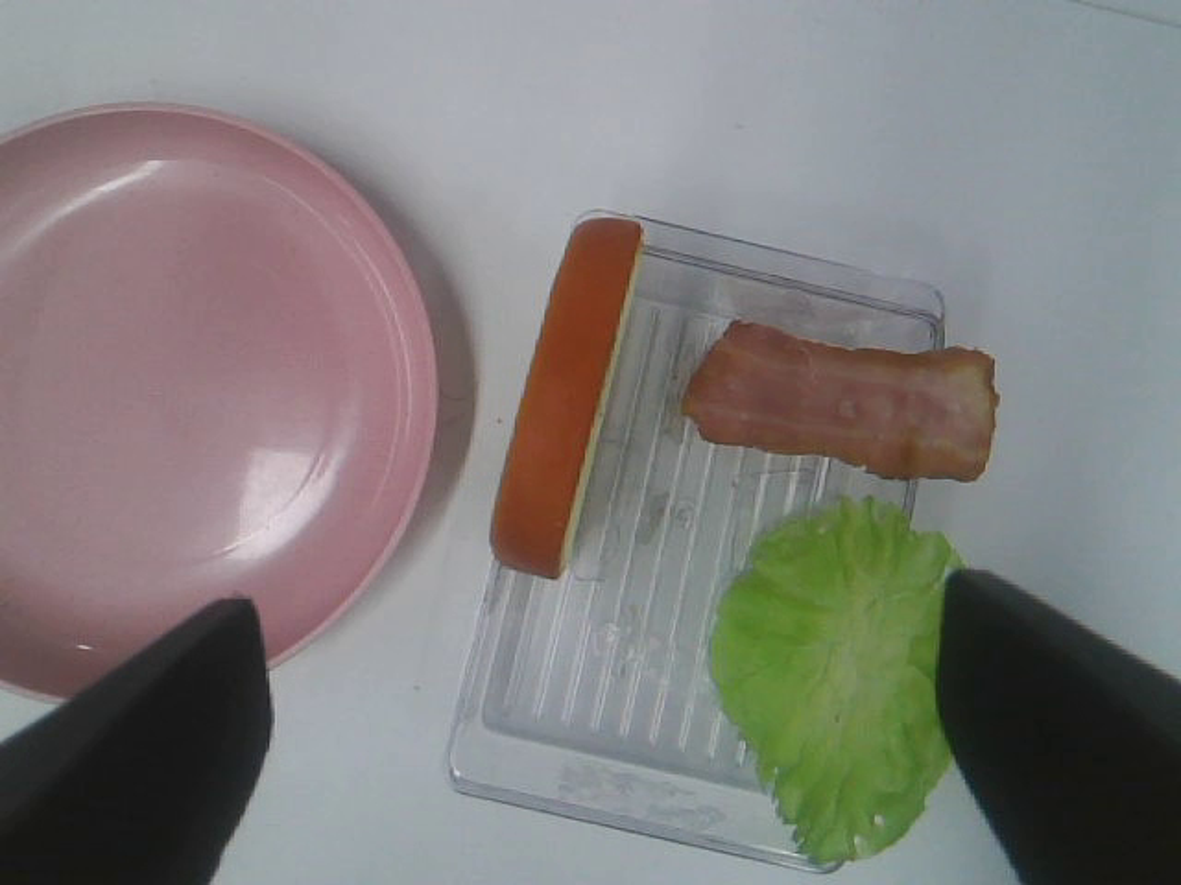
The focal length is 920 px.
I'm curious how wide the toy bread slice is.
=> 1.8 cm
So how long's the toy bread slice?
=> 9.4 cm
